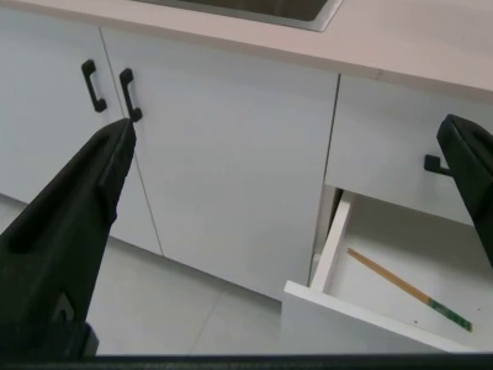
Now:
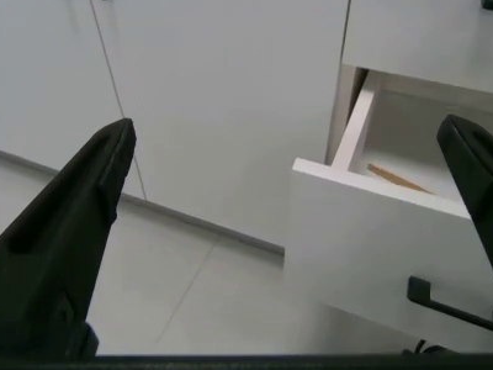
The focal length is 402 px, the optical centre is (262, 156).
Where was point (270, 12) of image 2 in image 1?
[269, 146]
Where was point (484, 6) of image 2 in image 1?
[425, 167]
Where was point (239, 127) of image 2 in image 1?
[243, 216]
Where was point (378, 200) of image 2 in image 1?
[344, 317]
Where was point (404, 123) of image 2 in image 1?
[379, 207]
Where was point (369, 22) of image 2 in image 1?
[344, 162]
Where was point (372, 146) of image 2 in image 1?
[352, 231]
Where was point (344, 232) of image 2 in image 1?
[322, 331]
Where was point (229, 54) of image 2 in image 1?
[236, 168]
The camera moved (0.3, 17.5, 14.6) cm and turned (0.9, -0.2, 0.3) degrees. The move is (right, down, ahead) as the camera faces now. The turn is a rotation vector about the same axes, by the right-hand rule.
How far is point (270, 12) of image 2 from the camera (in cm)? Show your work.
In image 1: (269, 146)
Lens distortion: small
Without the rotation = (269, 146) rotated by (-0.9, 0.2, -0.3) degrees = (270, 152)
Parallax in y = 152 - 12 = 140 px
Pixels from centre = 152 - 156 = -4 px
Depth = (focal length * move down - pixels from centre * move ahead) / parallax = (402 * 17.5 - (-4) * 14.6) / 140 = (7035 - (-58.4)) / 140 = 7093.4 / 140 = 50.7 cm
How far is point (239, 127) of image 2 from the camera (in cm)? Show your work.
In image 1: (243, 216)
Lens distortion: small
Without the rotation = (243, 216) rotated by (-0.9, 0.2, -0.3) degrees = (245, 223)
Parallax in y = 223 - 127 = 96 px
Pixels from centre = 223 - 156 = 67 px
Depth = (focal length * move down - pixels from centre * move ahead) / parallax = (402 * 17.5 - 67 * 14.6) / 96 = (7035 - 978.2) / 96 = 6056.8 / 96 = 63.1 cm
